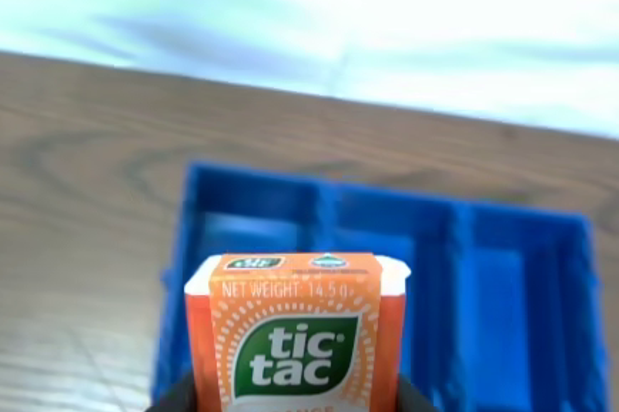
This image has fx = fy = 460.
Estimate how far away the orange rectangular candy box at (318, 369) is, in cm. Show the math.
Real span: about 3.4 cm
Endpoints: (194, 369), (397, 369)
Apparent span = 397 - 194 = 203 px
Distance from the camera = focal length * real span / apparent span = 460 * 3.4 / 203 = 7.7 cm
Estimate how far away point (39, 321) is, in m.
0.351
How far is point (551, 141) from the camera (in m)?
0.471
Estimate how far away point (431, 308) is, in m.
0.361
